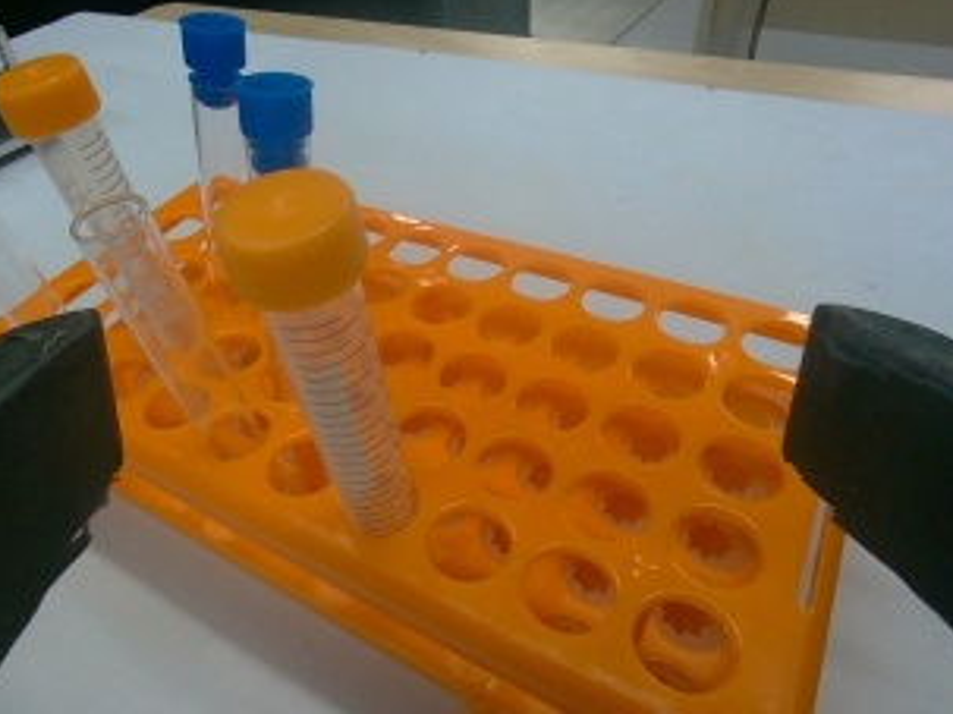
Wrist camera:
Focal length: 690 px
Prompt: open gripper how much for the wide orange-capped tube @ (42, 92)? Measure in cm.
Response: My estimate is 2.0 centimeters.

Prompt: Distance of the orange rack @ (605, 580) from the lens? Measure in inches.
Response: 5.5 inches from the camera.

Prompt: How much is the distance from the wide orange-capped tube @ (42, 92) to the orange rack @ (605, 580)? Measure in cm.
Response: approx 15.8 centimeters

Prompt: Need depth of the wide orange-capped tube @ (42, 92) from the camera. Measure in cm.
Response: 14.8 centimeters from the camera.

